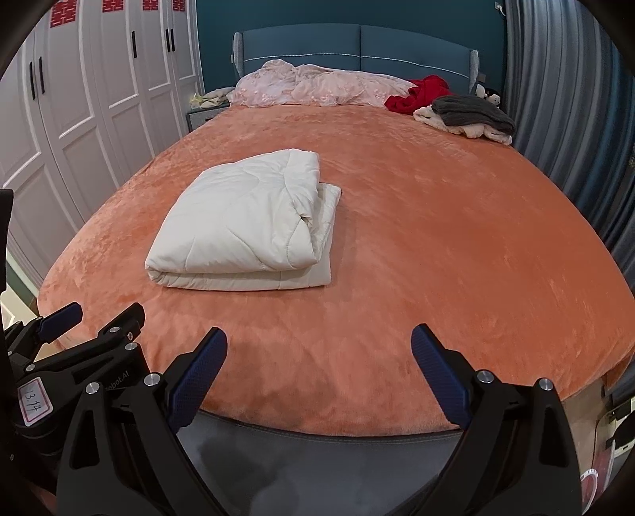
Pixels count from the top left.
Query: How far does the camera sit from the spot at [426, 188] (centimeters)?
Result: Estimated at 52.9 centimeters.
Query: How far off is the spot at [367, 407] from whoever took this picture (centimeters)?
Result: Close to 22.4 centimeters.
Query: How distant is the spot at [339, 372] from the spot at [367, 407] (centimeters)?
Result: Close to 5.2 centimeters.
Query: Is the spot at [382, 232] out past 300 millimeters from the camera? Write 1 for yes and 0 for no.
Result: 1
